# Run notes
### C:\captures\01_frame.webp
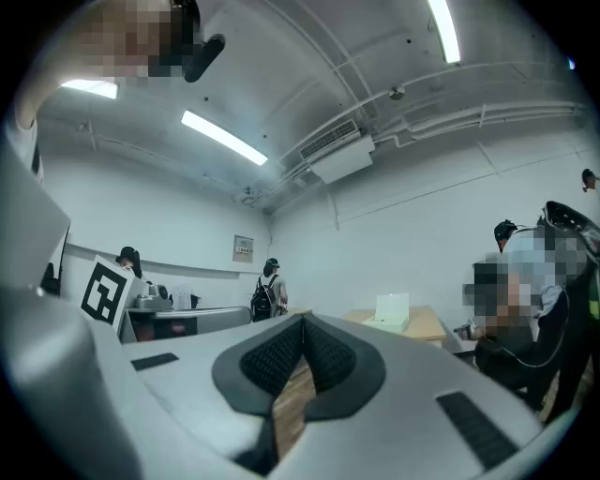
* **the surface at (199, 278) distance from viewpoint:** 2.14 m
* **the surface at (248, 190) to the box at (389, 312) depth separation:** 1.31 m
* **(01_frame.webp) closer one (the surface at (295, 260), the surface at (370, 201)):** the surface at (370, 201)
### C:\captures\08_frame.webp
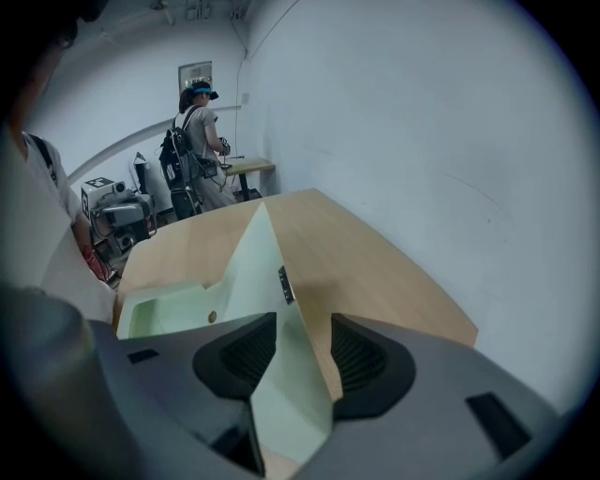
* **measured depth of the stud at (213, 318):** 0.28 m
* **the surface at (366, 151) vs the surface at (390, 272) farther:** the surface at (366, 151)
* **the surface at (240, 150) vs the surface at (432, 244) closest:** the surface at (432, 244)
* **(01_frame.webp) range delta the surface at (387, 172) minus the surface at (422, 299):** 0.60 m
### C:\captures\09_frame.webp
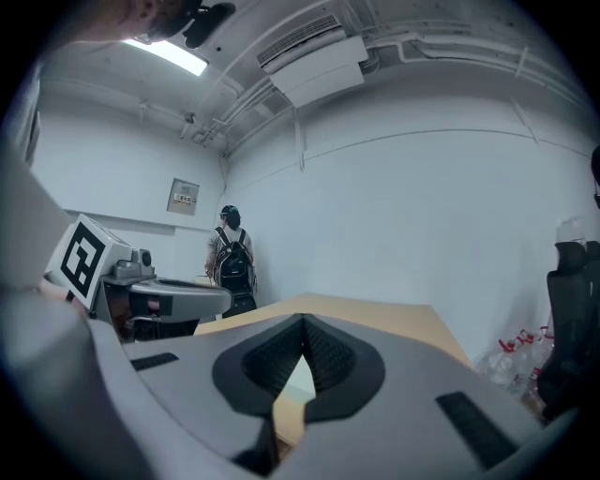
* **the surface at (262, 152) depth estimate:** 1.92 m
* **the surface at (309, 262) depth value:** 1.34 m
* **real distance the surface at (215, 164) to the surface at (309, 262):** 2.61 m
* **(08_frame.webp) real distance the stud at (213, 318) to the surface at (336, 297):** 0.31 m
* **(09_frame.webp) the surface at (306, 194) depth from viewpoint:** 1.43 m
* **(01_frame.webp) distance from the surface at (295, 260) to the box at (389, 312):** 1.98 m
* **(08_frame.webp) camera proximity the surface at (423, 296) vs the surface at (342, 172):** the surface at (423, 296)
